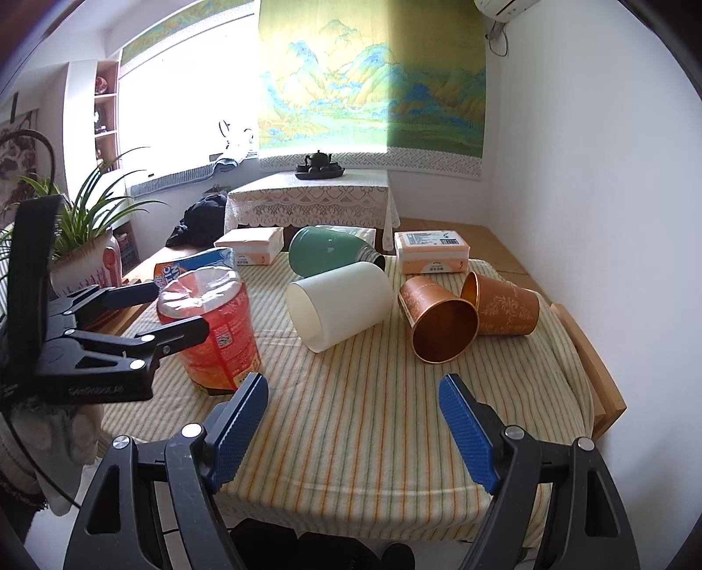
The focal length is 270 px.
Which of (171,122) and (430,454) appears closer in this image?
(430,454)

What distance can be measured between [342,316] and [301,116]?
1676mm

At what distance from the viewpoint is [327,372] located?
0.848ft

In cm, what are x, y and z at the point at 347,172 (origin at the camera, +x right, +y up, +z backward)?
(-3.1, 70.0, -132.7)

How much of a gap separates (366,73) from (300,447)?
180.6 cm

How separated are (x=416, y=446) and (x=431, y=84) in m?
1.797

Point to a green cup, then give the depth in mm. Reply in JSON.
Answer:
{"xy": [329, 254], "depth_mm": 339}

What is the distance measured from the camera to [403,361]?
271 mm

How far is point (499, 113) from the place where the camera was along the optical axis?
1193 millimetres

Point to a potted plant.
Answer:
(84, 250)

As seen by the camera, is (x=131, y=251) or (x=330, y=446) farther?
(x=131, y=251)

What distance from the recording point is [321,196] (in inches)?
40.47

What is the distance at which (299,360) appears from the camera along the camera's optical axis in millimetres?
272

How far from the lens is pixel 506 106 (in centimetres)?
108.4

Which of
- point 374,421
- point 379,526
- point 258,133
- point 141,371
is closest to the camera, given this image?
point 141,371

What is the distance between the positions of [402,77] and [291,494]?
1845mm

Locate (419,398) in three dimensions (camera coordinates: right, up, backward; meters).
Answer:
(0.061, -0.086, -0.232)

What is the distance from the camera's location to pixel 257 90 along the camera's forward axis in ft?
4.182

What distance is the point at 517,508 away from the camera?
0.040 m

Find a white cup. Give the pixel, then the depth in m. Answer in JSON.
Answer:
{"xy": [342, 303], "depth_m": 0.253}
